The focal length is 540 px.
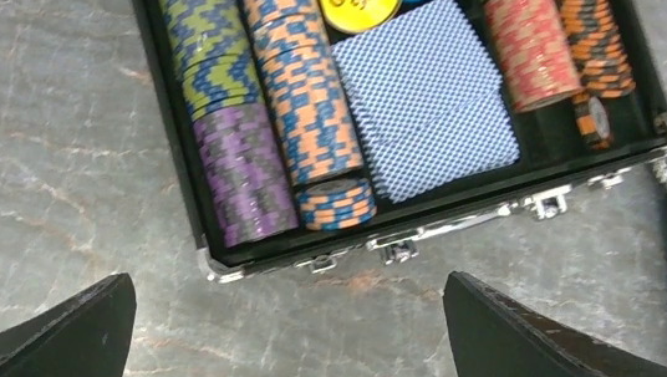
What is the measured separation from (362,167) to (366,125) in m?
0.023

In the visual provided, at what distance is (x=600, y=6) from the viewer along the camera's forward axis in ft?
1.131

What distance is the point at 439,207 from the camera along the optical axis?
11.86 inches

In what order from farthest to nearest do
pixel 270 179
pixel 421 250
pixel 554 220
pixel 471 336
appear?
pixel 554 220
pixel 421 250
pixel 270 179
pixel 471 336

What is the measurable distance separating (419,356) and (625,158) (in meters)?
0.168

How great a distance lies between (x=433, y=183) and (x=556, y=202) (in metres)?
0.074

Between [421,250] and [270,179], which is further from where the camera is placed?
[421,250]

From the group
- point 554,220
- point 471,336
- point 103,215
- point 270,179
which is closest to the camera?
point 471,336

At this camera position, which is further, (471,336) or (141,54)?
(141,54)

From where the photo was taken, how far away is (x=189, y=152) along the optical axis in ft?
0.913

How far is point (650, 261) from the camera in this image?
1.217 feet

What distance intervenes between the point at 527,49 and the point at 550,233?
11.7 centimetres

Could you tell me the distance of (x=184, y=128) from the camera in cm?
28.0

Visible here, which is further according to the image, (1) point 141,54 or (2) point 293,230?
(1) point 141,54

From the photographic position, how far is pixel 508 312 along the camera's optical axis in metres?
0.114

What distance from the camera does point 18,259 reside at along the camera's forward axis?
0.892 ft

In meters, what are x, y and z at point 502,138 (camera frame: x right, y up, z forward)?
(0.098, 0.029, 0.324)

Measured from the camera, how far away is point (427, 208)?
11.46 inches

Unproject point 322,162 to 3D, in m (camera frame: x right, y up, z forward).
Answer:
(-0.006, 0.013, 0.274)

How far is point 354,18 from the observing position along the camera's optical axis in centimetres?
32.1

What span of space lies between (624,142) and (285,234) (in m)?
0.222

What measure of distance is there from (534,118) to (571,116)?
0.022 metres

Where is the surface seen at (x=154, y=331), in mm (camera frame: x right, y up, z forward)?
(-97, -78, 283)
